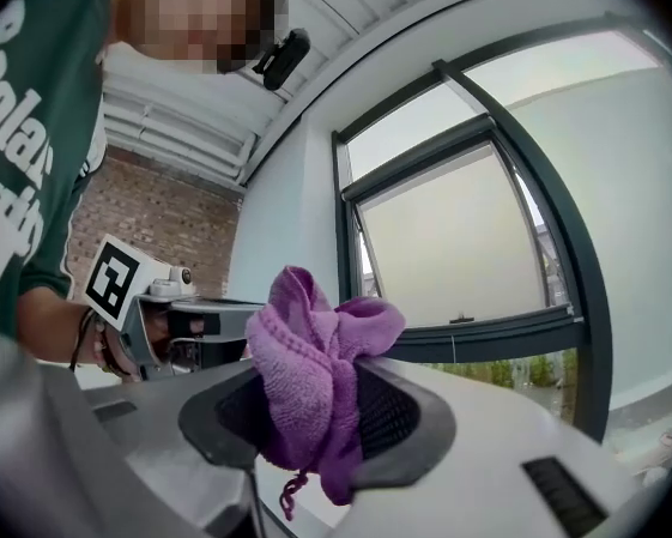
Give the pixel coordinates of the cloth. (319, 386)
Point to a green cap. This image doesn't seem to have a green cap in it.
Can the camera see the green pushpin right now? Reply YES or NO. NO
